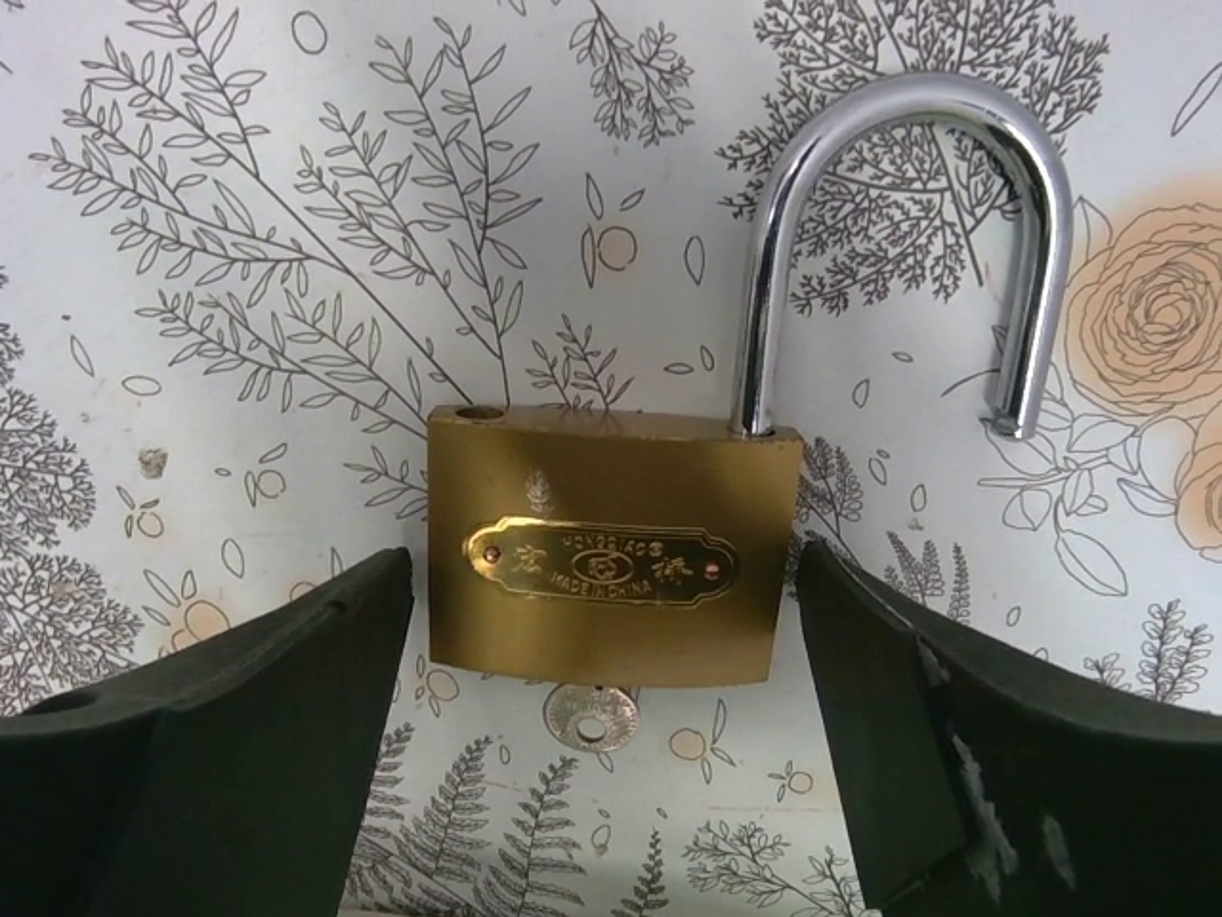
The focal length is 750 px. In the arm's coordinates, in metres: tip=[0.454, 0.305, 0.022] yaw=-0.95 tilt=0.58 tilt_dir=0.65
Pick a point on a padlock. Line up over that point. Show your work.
Padlock: at (608, 545)
Where the gripper would land: (604, 563)
Error right in the image ≈ 0.001 m
Error up in the image ≈ 0.010 m
Image right, in the arm's axes = (cos(yaw), sin(yaw)) = (cos(-0.95), sin(-0.95)) = (0.582, -0.813)
Image up, in the arm's axes = (-sin(yaw), cos(yaw)) = (0.813, 0.582)
Move = error right * image right + error up * image up = 0.001 * (0.582, -0.813) + 0.010 * (0.813, 0.582) = (0.009, 0.005) m
New position = tip + move = (0.454, 0.305) + (0.009, 0.005) = (0.463, 0.310) m
Length of the move = sqrt(0.009^2 + 0.005^2) = 0.010 m
Already lined up (within 0.02 m)? 0.010 < 0.02, so yes
